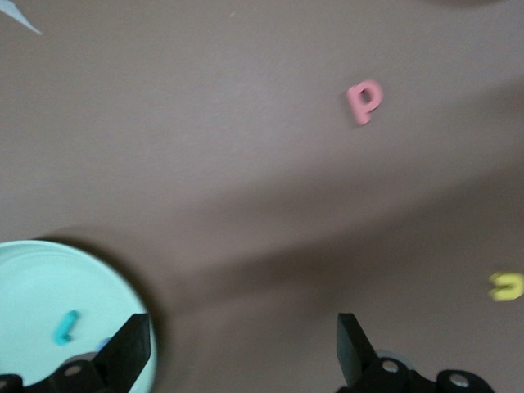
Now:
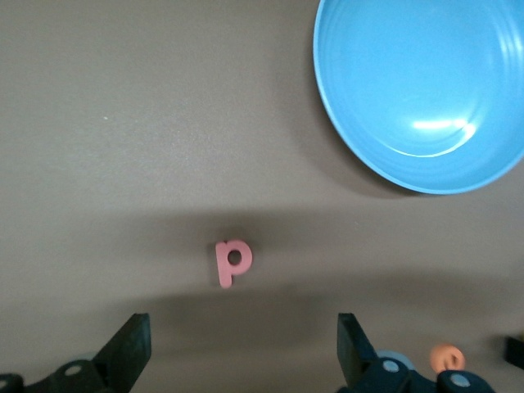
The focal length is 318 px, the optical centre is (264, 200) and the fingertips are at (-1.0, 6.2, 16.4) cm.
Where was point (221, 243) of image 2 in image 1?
[351, 88]
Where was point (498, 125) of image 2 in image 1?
out of view
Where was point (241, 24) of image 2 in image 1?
out of view
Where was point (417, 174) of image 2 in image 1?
out of view
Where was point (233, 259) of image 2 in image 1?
[365, 98]
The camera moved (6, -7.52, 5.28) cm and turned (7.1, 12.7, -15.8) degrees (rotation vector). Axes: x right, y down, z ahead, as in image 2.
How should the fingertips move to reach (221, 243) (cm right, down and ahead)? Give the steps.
Match in image 1: (351, 88)
Lens distortion: small
Corrected for the turn = (351, 88) rotated by (-7.1, -12.7, 15.8) degrees = (298, 150)
Shift in y = 150 - 243 = -93 px
Pixels from centre = 150 - 200 = -50 px
Depth = (focal length × move down - pixels from centre × move ahead) / shift = (318 × (-7.52) - (-50) × 5.28) / (-93) = (-2391.36 - (-264)) / (-93) = -2127.36 / (-93) = 22.9 cm
Right of the camera = (x - centre x) × depth / focal length = (221 - 264) × 22.9 / 318 = -3.1 cm
Down from the camera = (y - centre y) × depth / focal length = (243 - 200) × 22.9 / 318 = 3.1 cm
From the fingertips = (right, down, depth) - fingertips = (-3.1, 3.1, 22.9) - (-1.0, 6.2, 16.4) = (-2.1, -3.1, 6.5) cm
Between the fingers? no
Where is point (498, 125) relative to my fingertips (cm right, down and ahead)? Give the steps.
Match in image 1: out of view, so can't triangulate
Depth by eye ≈ 25.5 cm
Right of the camera ≈ 19.0 cm
Down from the camera ≈ -6.0 cm
From the fingertips = (right, down, depth) - fingertips = (19.0, -6.0, 25.5) - (-1.0, 6.2, 16.4) = (20.0, -12.2, 9.1) cm
Between the fingers? no
